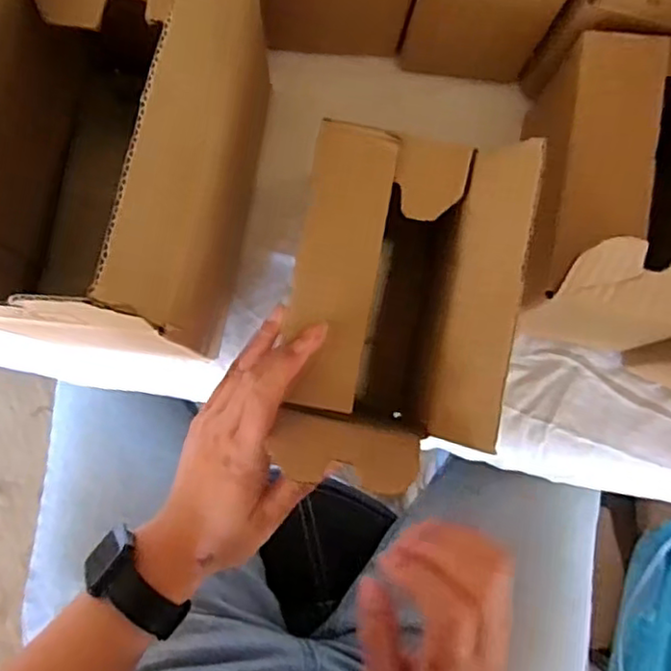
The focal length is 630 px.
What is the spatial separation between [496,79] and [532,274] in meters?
0.212

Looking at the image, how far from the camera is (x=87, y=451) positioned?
0.562 meters

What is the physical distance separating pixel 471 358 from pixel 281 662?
0.291 m

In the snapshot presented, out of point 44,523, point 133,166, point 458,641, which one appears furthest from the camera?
point 44,523

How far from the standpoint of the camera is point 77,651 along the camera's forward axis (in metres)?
0.350

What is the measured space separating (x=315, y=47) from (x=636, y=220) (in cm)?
27.6

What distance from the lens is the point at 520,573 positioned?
586 millimetres

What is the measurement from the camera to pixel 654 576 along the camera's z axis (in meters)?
0.789

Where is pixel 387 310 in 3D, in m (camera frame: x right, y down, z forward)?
(0.036, -0.022, 0.495)

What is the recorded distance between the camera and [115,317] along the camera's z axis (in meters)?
0.301

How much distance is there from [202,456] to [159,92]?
0.213m

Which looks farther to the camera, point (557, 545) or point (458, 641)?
point (557, 545)

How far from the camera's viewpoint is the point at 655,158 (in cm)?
38.4

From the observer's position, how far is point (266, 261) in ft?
1.612

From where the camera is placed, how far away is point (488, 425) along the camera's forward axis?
34.3 centimetres

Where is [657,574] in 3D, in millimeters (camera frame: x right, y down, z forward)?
(351, 260, 787)

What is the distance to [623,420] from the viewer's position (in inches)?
19.82

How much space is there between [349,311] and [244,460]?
0.105 meters

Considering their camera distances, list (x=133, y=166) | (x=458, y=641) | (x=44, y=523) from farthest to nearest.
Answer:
(x=44, y=523) → (x=458, y=641) → (x=133, y=166)

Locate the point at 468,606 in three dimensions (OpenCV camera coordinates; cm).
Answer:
(5.4, 11.4, 29.4)

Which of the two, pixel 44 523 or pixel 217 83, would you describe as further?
pixel 44 523

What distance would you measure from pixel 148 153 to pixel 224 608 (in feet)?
1.303
